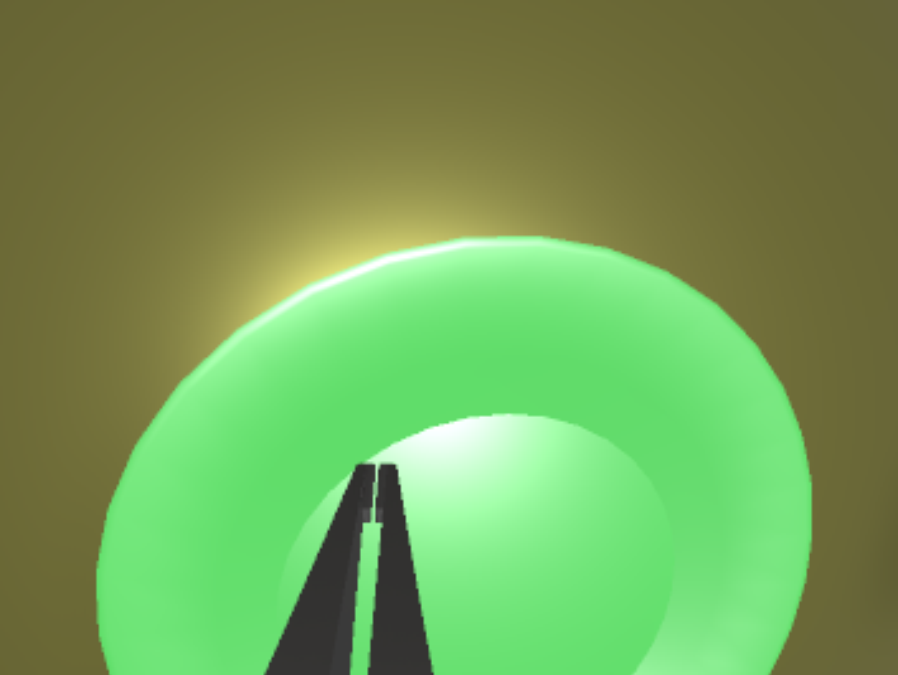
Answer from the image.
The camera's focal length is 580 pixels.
(1) Which direction and how far sideways to align the fingertips with the spot at (866, 351)? Give it in cm.
Solution: right 20.9 cm
(2) The plate at (526, 491): offset from the fingertips, in the hand frame? Give it in cm.
Solution: right 4.4 cm; down 2.3 cm; forward 2.2 cm
(3) Lining up with the spot at (533, 140) — what's the left/right and up/down move for the gripper? Give it in cm.
Solution: right 4.8 cm; up 8.1 cm
(4) What's the forward offset of the spot at (533, 140) from the fingertips along the tool axis? Give it in cm.
Solution: 5.8 cm
